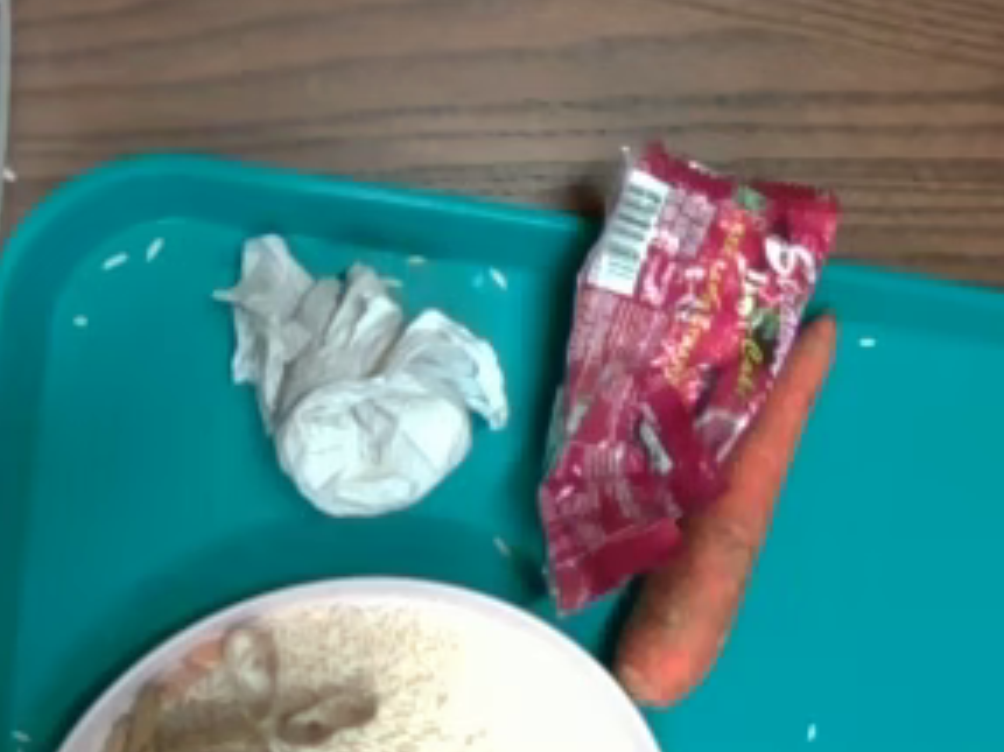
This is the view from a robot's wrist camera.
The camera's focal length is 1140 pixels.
In the picture, if the white tissue slid a little to the right, would the sideways gap between the white tissue and the red crinkled snack wrapper widen? Answer in JSON. Answer: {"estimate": "no"}
Which side edge of the image is the white tissue not nearer to than the red crinkled snack wrapper, right or left? Answer in JSON. Answer: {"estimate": "right"}
